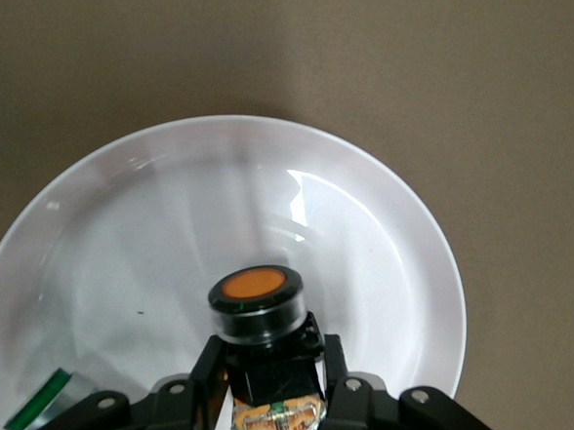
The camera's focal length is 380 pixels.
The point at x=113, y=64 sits 5.4 inches from the camera.
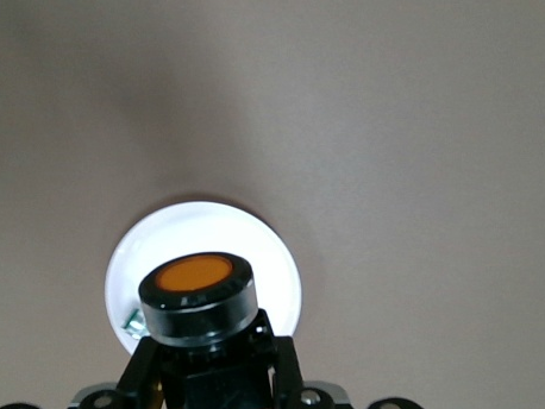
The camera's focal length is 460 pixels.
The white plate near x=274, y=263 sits 17.4 inches from the camera.
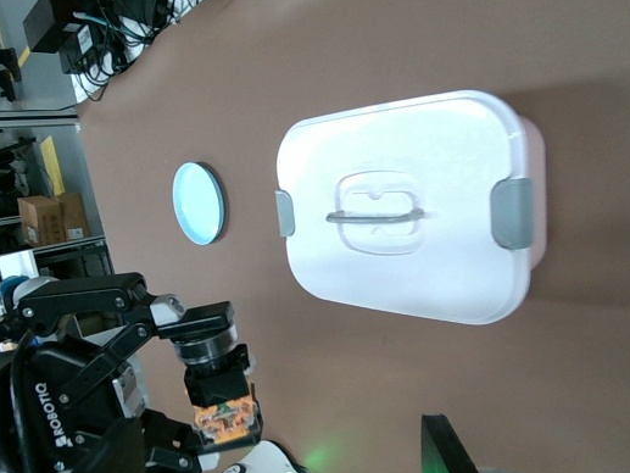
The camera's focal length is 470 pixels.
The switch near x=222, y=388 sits 10.1 inches from the camera.
